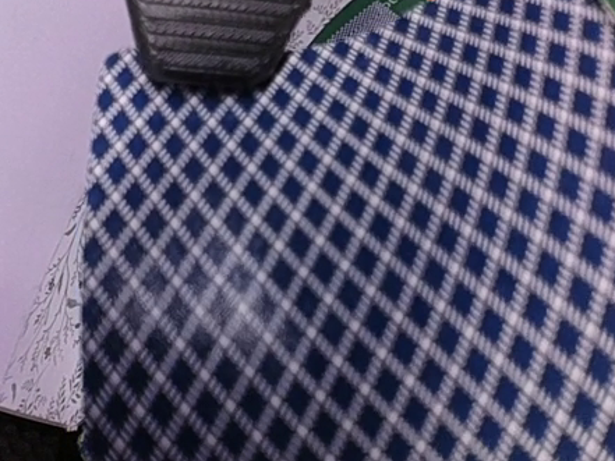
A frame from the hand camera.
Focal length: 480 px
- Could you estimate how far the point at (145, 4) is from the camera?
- 4.7 cm
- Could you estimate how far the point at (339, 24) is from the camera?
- 47.2 cm
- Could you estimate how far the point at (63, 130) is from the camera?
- 55.6 cm
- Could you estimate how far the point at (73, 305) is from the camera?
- 50.9 cm
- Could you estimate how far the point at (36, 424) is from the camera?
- 35.2 cm
